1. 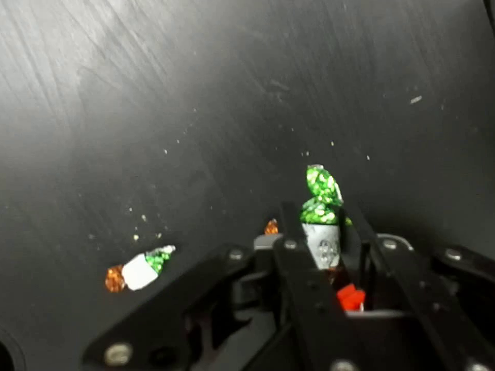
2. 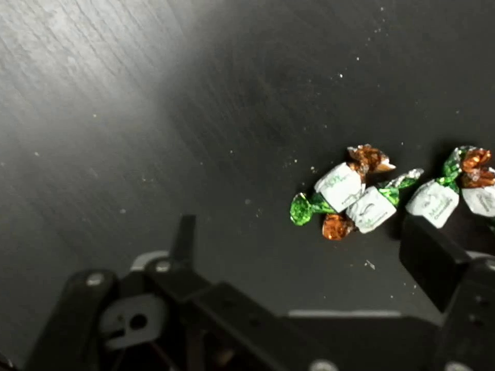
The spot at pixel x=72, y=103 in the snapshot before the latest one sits 241 mm from the camera.
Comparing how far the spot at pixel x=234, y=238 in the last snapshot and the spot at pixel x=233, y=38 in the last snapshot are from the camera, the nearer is the spot at pixel x=233, y=38 in the last snapshot.
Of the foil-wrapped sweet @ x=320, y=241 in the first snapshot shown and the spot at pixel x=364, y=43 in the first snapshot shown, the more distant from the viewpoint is the spot at pixel x=364, y=43 in the first snapshot shown.
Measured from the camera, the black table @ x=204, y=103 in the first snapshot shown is 244 mm away.
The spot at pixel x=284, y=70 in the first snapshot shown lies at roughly 240 mm from the camera.
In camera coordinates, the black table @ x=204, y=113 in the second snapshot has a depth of 195 mm.
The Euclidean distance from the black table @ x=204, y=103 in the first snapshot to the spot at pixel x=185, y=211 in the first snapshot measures 76 mm.
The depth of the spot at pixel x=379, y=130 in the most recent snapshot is 203 mm.
